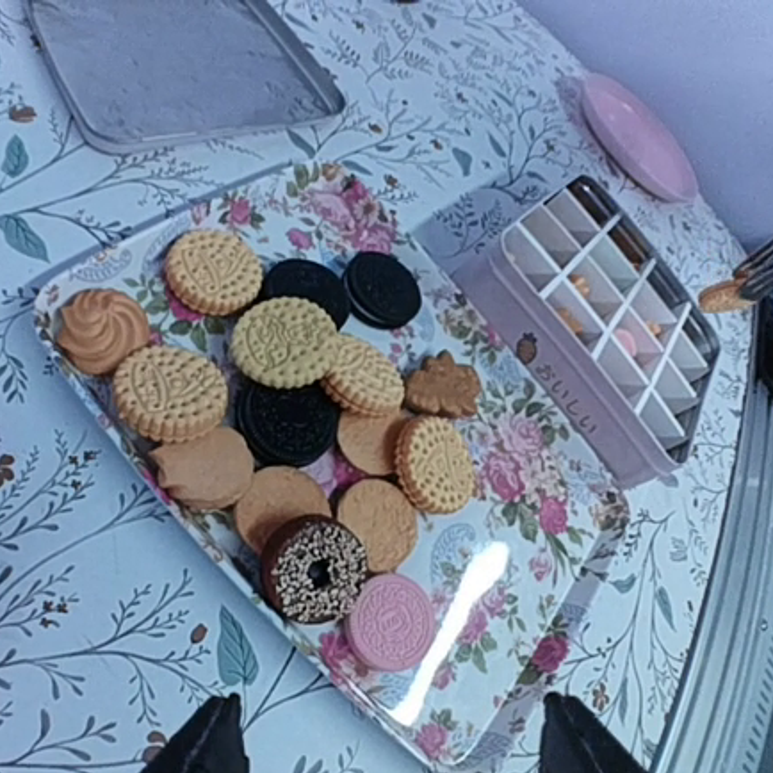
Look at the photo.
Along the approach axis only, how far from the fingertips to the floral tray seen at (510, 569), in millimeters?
I'd say 184 mm.
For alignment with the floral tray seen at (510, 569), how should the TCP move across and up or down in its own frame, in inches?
You'd move 2.4 in to the right and 4.6 in down.
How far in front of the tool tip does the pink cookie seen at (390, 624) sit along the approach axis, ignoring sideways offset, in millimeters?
It's 130 mm.
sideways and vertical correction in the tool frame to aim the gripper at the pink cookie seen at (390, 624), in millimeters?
The in-plane displacement from the gripper axis to the pink cookie seen at (390, 624) amounts to 1 mm to the left and 104 mm down.
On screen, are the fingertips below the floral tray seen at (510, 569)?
Yes.
